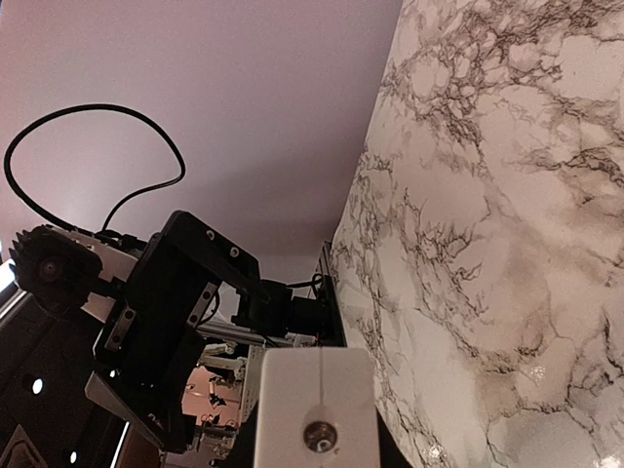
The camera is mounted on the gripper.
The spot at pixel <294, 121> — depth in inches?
Roughly 24.1 inches.
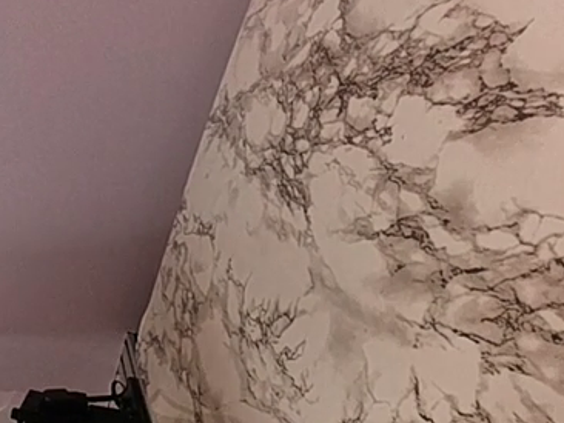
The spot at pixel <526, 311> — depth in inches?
Roughly 7.4 inches.
